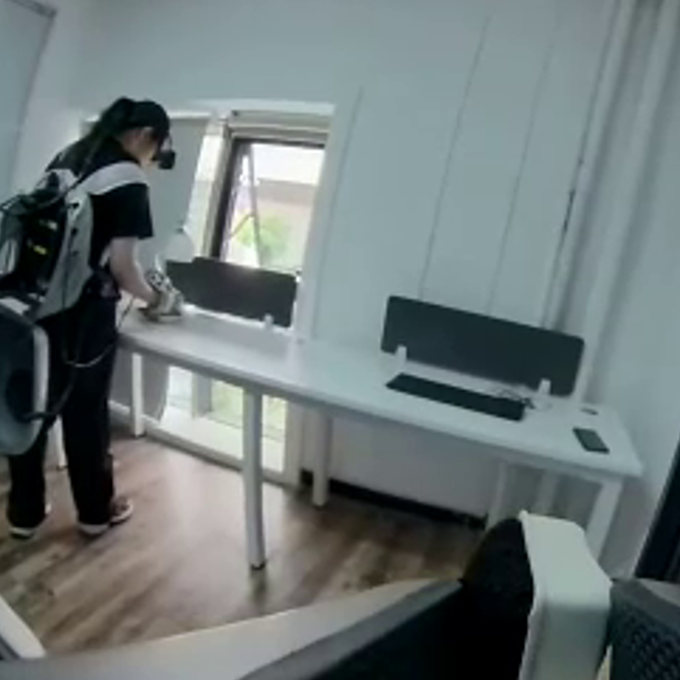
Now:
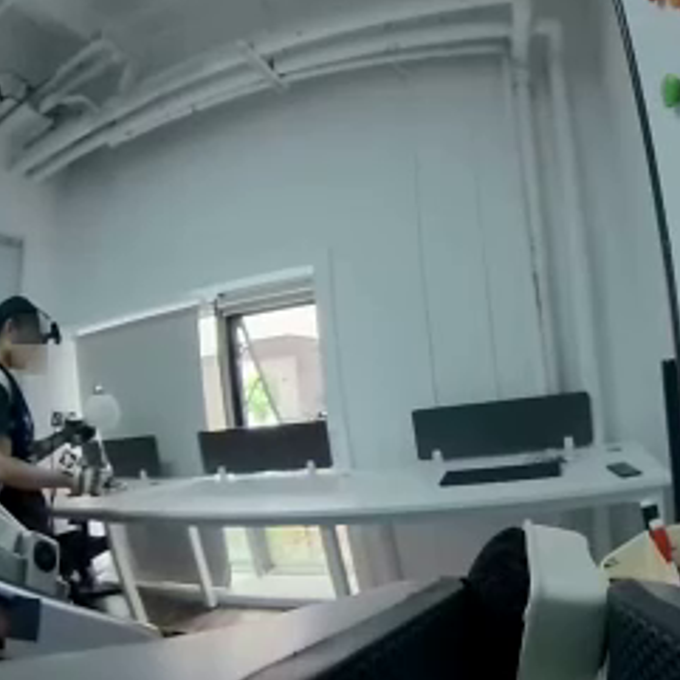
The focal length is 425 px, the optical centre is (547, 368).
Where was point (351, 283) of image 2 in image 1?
[369, 137]
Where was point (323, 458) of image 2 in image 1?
[282, 316]
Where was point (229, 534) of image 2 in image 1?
[174, 371]
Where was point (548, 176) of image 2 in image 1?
[626, 90]
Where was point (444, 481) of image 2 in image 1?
[397, 382]
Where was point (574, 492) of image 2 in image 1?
[530, 447]
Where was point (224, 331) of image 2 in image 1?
[227, 154]
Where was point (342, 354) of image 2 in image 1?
[336, 210]
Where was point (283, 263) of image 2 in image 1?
[307, 96]
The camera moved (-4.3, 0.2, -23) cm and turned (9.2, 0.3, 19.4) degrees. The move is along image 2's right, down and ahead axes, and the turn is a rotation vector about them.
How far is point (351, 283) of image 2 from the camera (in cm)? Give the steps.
In image 1: (369, 137)
Lens distortion: too large to triangulate
Depth by eye ~ 194.4 cm
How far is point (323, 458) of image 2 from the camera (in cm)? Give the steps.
In image 1: (282, 316)
Lens distortion: too large to triangulate
Depth by eye ~ 183.7 cm
